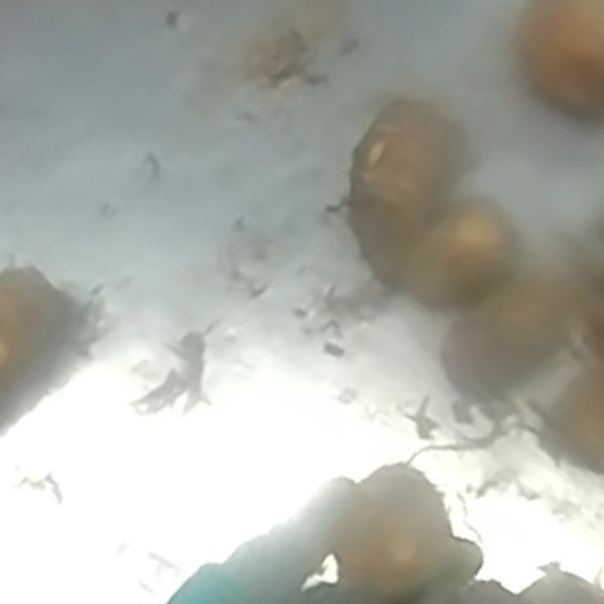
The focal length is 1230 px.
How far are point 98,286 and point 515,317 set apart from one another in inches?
7.28

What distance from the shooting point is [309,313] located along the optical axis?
1.759 ft

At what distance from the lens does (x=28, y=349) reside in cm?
55.7

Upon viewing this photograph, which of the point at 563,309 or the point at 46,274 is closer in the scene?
the point at 563,309

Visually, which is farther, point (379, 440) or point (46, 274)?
point (46, 274)

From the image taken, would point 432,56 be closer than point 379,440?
No

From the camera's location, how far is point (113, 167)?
1.893ft

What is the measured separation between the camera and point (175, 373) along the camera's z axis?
0.539 metres

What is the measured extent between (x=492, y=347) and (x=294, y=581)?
0.156m

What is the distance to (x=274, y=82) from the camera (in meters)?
0.577

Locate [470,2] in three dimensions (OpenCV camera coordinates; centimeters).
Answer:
(7.9, -14.1, 57.3)

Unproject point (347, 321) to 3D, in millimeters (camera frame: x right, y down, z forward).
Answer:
(20, 8, 532)

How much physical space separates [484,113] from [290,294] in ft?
0.391

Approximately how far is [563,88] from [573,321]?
0.347 feet

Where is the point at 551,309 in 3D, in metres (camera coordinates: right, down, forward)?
(0.105, 0.003, 0.513)

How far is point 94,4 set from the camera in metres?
0.604

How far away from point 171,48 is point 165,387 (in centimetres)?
16.5

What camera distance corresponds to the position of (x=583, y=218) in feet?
1.711

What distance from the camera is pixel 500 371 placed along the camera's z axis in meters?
0.509

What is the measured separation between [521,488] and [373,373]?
0.079m

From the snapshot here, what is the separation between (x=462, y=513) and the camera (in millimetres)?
501
